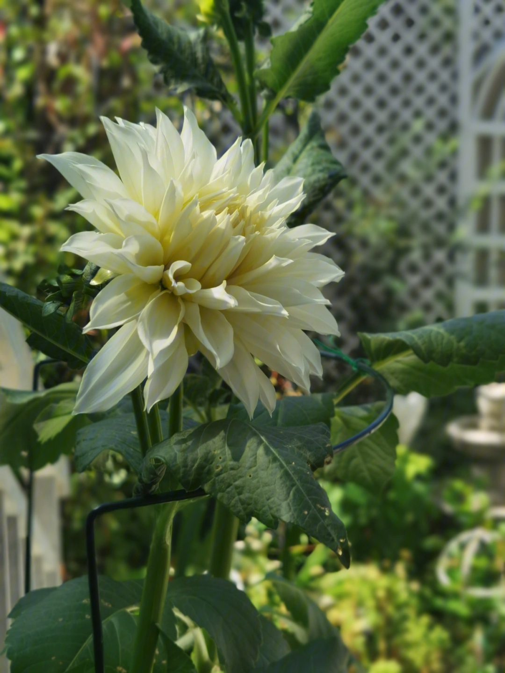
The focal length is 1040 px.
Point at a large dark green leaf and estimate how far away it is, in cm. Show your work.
Position in the image: (257, 472)
Edges: (162, 442), (344, 529)
Size in the image = sqrt((344 - 162)**2 + (529 - 442)**2) = 202 px
Real size ~ 11.6 cm
Depth = focal length * real size / size in the image = 1040 * 11.6 / 202 = 59.7 cm
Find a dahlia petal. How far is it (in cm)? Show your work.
Position in the image: (113, 372)
Edges: (83, 412), (136, 320)
Size in the image = sqrt((136 - 83)**2 + (412 - 320)**2) = 106 px
Real size ~ 6.1 cm
Depth = focal length * real size / size in the image = 1040 * 6.1 / 106 = 59.8 cm
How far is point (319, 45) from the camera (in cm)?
80.5
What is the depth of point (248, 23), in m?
0.889
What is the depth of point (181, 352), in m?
0.602
